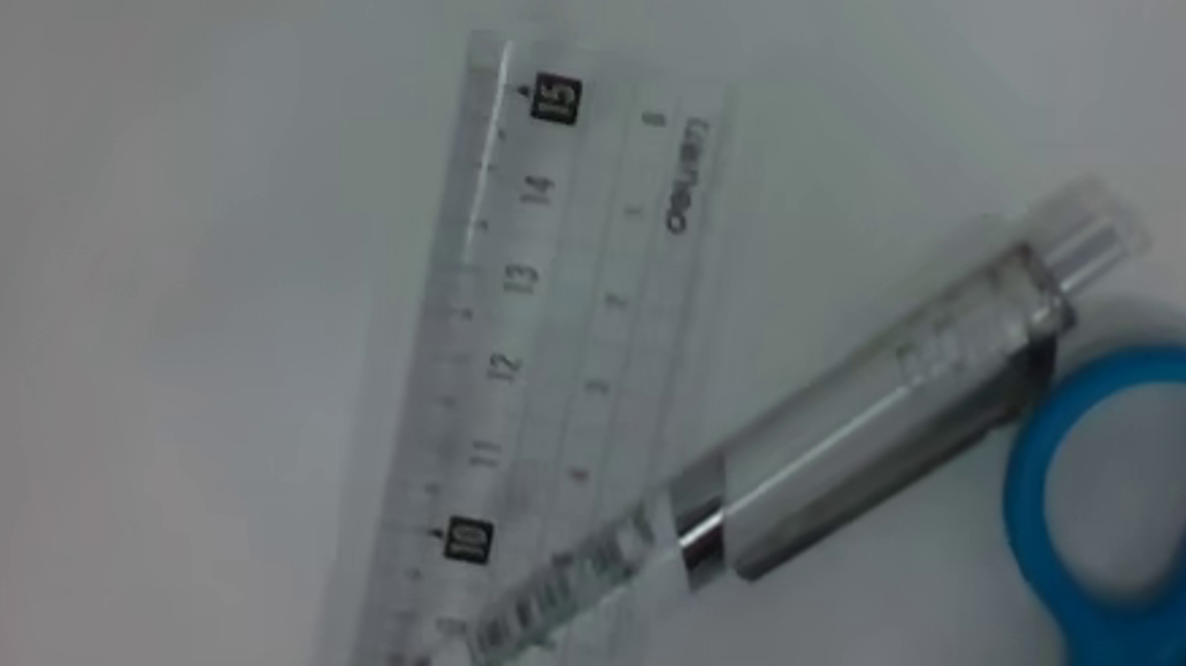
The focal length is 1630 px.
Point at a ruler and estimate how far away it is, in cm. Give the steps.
Pixel: (548, 388)
Edges: (405, 410), (671, 462)
Size in pixels = √((671 - 405)² + (462 - 410)²) = 271 px
Real size ≈ 3.1 cm
Distance from the camera = focal length · real size / size in pixels = 1630 · 3.1 / 271 = 18.6 cm
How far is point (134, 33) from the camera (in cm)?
19.7
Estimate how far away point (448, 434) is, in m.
0.187
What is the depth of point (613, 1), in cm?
19.1
